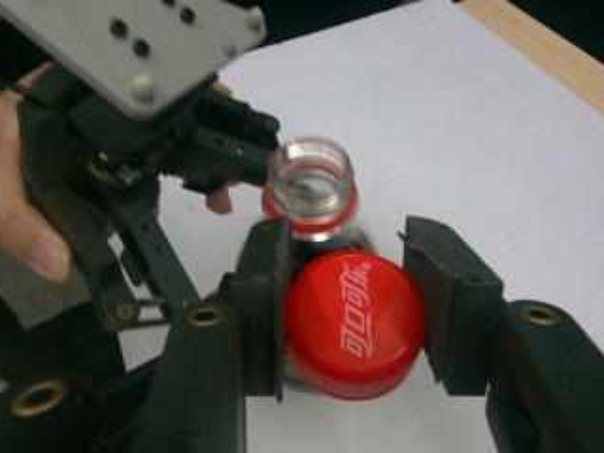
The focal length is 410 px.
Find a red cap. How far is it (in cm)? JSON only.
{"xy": [355, 327], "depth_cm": 8.2}
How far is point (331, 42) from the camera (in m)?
0.496
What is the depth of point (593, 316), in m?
0.296
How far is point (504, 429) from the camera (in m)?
0.068
